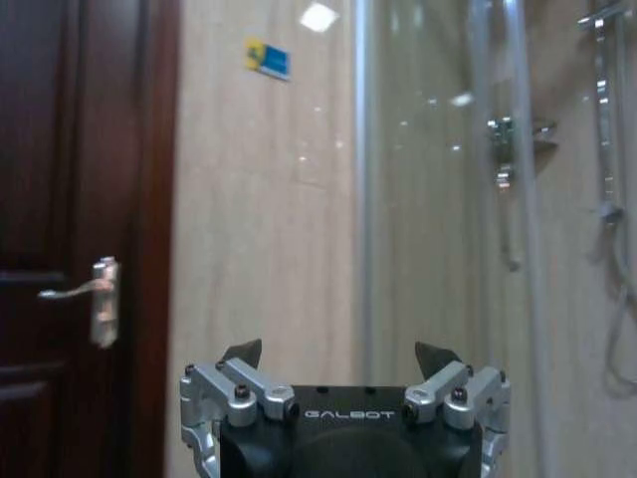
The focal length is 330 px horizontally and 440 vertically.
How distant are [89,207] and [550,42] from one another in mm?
1705

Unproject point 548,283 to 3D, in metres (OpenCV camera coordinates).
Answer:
(0.853, 0.125, 1.241)

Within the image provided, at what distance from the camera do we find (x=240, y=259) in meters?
0.80

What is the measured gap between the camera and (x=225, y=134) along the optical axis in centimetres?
80.6

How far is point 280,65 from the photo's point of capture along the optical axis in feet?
2.96

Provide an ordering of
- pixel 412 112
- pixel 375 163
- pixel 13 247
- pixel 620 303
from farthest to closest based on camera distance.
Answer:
pixel 620 303 > pixel 375 163 > pixel 412 112 > pixel 13 247

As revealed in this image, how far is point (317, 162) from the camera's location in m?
0.94

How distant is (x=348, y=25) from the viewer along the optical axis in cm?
104.3

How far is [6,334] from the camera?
64.0 cm

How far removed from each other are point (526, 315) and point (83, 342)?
3.023 ft

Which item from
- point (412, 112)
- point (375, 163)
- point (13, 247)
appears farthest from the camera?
point (375, 163)

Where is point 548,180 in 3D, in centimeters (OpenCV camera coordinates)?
(92.5, -18.3, 134.7)

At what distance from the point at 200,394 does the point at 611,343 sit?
4.834 ft

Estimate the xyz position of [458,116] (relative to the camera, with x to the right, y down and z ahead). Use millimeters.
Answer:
(309, -216, 757)

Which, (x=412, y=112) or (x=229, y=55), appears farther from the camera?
(x=412, y=112)

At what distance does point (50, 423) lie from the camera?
66.6cm

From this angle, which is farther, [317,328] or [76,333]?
[317,328]

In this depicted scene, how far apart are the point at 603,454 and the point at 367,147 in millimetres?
1152

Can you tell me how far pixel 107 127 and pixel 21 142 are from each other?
0.16 m

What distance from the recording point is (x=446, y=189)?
77.0 cm

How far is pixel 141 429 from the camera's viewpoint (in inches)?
25.79

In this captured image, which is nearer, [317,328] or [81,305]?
[81,305]

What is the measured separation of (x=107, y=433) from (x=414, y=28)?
3.601ft
